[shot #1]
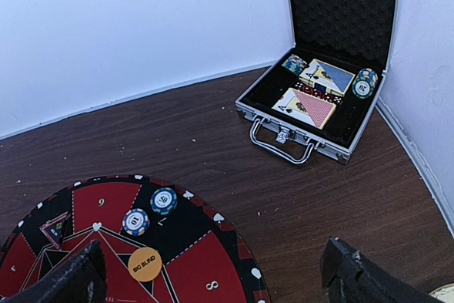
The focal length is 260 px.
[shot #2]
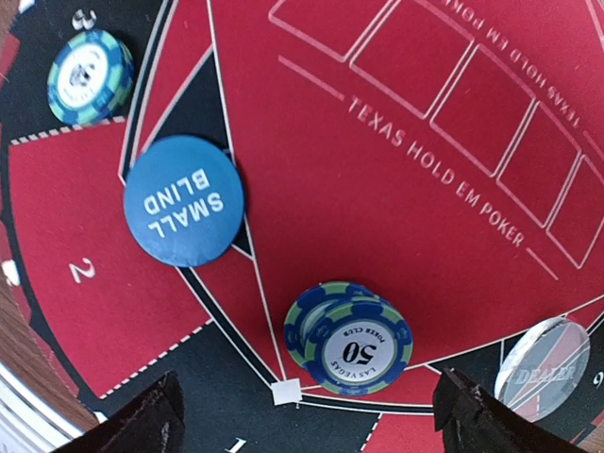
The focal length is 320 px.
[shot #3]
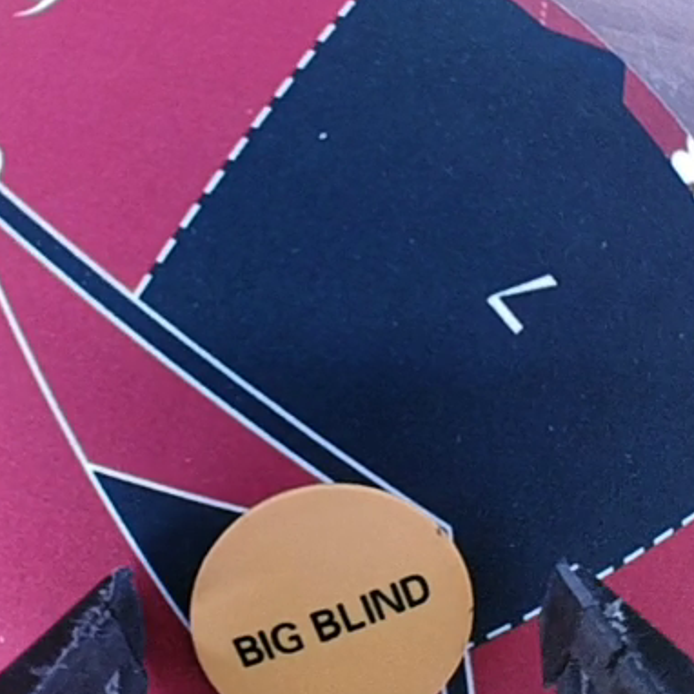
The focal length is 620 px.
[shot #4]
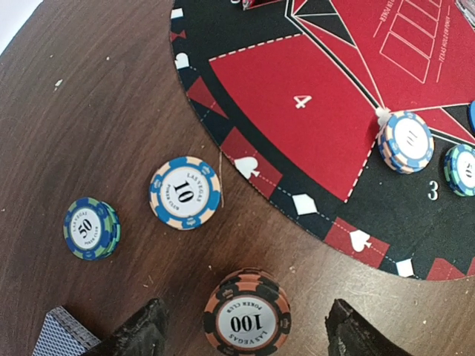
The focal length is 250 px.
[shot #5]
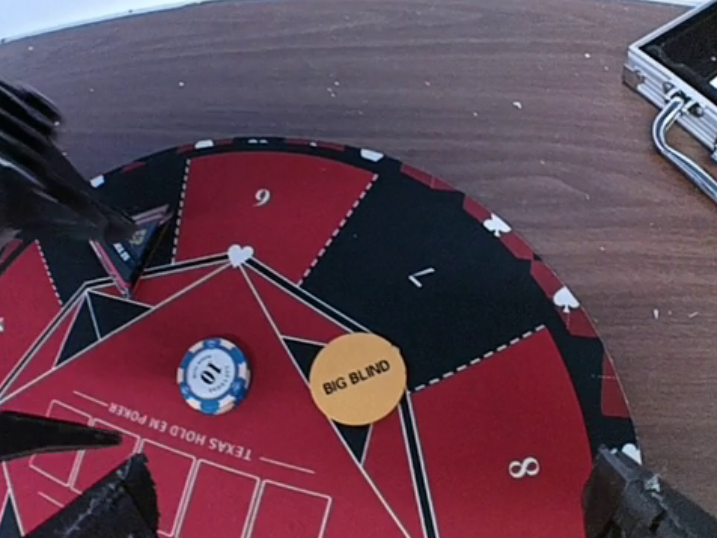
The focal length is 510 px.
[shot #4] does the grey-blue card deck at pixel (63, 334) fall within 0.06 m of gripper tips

no

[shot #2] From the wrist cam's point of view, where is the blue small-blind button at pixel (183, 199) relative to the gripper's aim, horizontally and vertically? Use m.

Correction is 0.046 m to the left and 0.051 m up.

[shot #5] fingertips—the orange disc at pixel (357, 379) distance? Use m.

About 0.156 m straight-line.

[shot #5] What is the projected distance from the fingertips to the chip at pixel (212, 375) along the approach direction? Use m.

That'd be 0.135 m.

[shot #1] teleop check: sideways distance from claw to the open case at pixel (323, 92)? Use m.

0.193 m to the right, roughly.

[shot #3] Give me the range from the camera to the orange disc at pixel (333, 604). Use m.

I'd estimate 0.094 m.

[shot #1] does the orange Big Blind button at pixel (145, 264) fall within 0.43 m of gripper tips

yes

